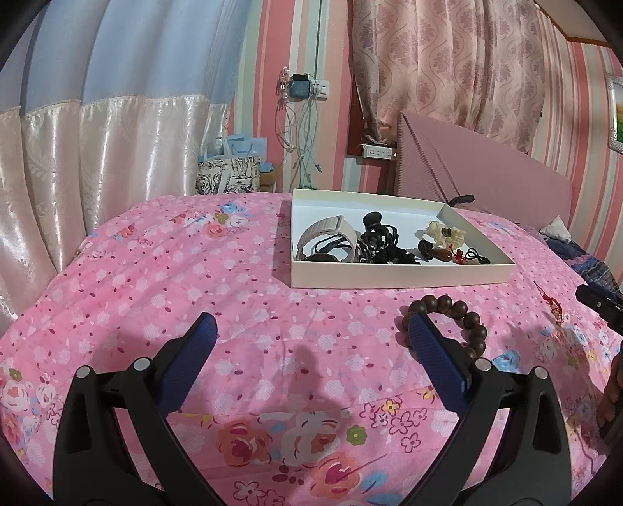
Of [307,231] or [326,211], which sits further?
[326,211]

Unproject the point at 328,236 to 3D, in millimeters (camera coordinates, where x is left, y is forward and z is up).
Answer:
(-24, 349, 18)

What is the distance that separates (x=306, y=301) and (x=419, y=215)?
352 mm

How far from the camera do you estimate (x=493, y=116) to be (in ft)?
3.170

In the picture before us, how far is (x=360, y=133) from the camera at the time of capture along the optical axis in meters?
1.032

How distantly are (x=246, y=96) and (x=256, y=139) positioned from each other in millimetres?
216

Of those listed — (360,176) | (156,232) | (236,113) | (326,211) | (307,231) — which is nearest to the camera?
(307,231)

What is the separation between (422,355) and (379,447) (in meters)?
0.082

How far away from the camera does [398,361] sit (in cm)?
17.4

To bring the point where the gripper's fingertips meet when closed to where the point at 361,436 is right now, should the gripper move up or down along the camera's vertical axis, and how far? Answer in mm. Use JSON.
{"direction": "down", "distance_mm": 86}

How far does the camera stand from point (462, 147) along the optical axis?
996 millimetres

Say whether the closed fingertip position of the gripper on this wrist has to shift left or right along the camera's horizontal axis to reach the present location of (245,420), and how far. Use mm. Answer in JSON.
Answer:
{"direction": "left", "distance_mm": 42}

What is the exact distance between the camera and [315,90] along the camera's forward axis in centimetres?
90.3

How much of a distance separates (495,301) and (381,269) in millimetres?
173

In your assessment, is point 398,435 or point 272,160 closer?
point 398,435

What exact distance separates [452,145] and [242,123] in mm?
1035

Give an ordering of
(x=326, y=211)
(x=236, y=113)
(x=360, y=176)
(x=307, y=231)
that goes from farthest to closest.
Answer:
1. (x=360, y=176)
2. (x=236, y=113)
3. (x=326, y=211)
4. (x=307, y=231)

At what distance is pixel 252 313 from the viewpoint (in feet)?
0.696

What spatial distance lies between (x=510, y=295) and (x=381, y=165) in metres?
0.998

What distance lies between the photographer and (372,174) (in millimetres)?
1140

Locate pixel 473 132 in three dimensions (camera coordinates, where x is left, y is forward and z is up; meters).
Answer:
(-0.884, 0.981, 0.639)

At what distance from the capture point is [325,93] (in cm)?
91.5

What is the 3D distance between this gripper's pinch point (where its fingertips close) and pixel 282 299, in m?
0.106

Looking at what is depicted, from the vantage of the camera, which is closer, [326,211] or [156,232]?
[156,232]

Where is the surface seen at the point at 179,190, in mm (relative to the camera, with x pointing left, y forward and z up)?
(332, 530, 147)

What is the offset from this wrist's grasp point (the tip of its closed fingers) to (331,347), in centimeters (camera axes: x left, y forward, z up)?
(-1.7, 5.5, -4.6)

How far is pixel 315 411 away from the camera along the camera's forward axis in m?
0.135
